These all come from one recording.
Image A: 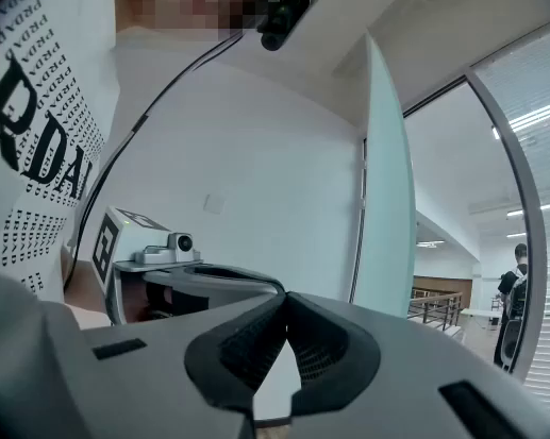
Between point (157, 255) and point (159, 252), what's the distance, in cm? 0.4cm
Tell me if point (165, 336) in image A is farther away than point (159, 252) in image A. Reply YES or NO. NO
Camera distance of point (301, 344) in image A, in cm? 9.1cm
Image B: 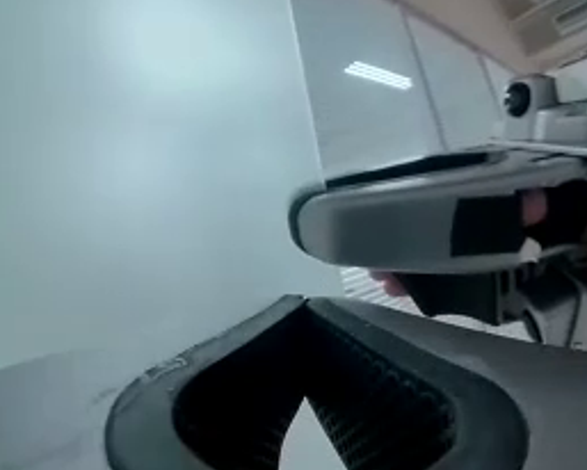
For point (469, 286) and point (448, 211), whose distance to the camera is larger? point (469, 286)
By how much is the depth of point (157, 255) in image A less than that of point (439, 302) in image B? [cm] 3.6cm
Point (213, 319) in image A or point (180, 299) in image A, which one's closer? point (213, 319) in image A
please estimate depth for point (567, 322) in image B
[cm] 12.6cm
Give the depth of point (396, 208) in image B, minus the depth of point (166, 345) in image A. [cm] 6.0cm
